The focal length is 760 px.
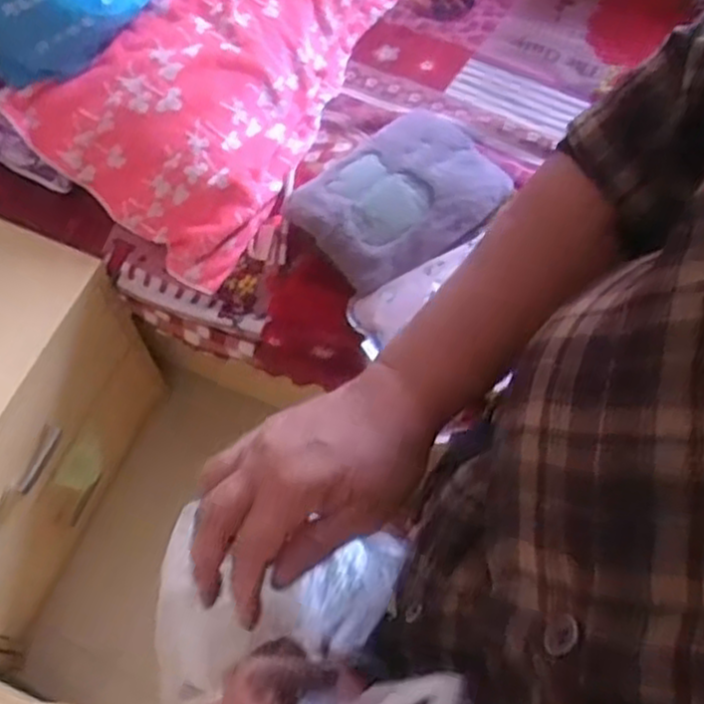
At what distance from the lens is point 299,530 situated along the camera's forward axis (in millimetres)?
339

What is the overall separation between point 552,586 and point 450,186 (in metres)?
0.790

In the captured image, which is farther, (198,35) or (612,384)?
(198,35)

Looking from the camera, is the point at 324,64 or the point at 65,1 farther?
the point at 324,64

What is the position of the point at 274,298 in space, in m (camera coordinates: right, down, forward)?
(-0.101, -0.069, 0.982)

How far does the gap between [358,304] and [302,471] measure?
0.624 meters

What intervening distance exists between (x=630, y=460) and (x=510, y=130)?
943 millimetres

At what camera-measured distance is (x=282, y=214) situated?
980 millimetres

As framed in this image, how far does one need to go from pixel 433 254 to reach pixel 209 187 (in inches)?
11.55

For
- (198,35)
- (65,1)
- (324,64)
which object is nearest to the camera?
(65,1)

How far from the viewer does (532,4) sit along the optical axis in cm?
119.6

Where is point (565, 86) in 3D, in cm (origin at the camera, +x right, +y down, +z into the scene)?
(30.8, -38.6, 112.6)

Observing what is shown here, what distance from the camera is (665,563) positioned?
0.210 metres

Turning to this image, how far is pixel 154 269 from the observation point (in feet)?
3.250

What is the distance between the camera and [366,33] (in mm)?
1161

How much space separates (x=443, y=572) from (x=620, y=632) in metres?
0.145

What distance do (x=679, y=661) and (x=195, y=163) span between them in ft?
2.794

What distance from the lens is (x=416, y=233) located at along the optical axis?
960 mm

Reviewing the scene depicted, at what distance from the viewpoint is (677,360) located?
0.225 m

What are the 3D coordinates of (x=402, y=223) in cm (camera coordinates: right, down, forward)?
(6.2, -16.0, 95.7)

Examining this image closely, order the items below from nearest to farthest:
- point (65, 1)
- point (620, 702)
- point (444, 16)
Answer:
point (620, 702)
point (65, 1)
point (444, 16)

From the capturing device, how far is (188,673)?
1.263 feet
